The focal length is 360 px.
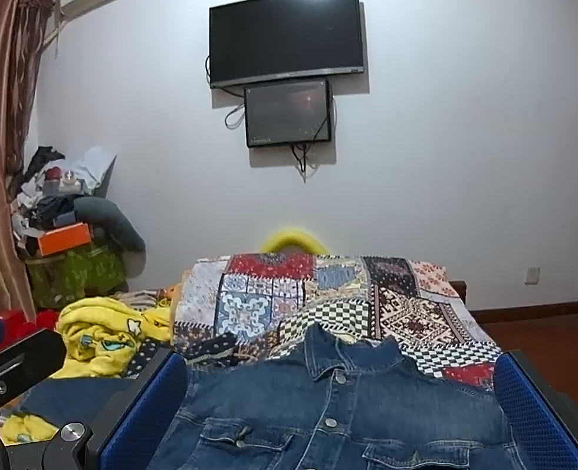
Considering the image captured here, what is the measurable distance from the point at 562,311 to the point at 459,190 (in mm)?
971

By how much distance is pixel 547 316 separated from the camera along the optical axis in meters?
1.621

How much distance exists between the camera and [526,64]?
139.1 cm

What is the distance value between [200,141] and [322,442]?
64.62 inches

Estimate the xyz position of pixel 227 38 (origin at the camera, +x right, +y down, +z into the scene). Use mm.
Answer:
(-325, -956, 1576)

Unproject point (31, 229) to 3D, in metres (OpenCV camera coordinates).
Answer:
(-1.425, -0.051, 1.633)

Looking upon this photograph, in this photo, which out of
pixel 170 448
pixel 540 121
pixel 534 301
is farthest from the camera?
pixel 534 301

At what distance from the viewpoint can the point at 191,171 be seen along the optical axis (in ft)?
6.023

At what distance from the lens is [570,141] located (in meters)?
1.427

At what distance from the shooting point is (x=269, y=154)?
5.724 feet

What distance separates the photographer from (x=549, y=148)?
4.799 ft

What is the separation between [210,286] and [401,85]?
4.150ft

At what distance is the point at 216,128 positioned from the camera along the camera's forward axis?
5.779 feet

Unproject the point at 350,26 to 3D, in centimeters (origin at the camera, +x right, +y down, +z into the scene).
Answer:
(25.2, -97.0, 147.0)

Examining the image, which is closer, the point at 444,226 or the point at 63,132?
the point at 444,226

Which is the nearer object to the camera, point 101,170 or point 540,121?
point 540,121

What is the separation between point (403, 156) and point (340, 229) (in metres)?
0.471

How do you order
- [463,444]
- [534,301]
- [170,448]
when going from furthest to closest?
[534,301], [170,448], [463,444]

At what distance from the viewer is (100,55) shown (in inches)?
70.11

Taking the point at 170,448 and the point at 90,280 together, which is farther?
the point at 90,280

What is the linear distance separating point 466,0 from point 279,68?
100.1cm

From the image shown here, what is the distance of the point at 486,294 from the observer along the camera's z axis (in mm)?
1702

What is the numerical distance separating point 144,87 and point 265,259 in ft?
4.421
